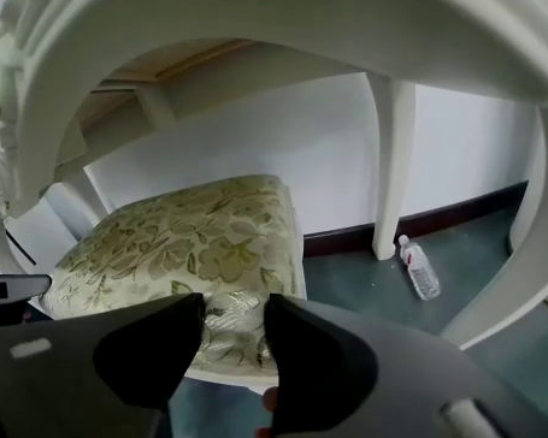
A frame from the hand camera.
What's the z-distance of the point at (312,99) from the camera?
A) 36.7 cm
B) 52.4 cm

A

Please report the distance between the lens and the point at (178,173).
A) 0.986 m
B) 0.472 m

B

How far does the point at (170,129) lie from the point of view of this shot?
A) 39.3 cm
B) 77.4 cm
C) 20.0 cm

A

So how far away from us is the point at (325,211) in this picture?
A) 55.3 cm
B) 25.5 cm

A

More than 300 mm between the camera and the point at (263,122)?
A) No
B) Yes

B

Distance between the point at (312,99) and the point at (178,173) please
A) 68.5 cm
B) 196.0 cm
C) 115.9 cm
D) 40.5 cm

D

